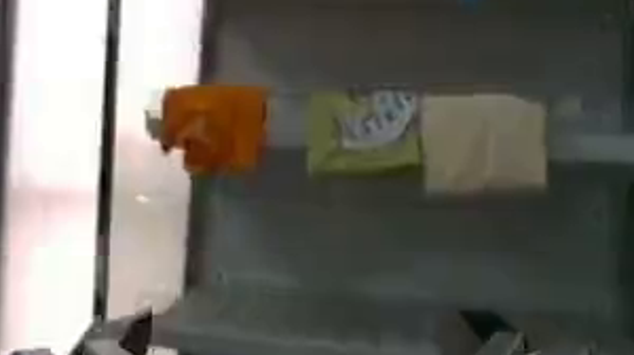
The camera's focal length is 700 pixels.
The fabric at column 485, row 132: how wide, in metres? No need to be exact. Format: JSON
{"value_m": 0.19}
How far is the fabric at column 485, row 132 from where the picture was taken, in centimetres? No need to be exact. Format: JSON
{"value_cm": 111}
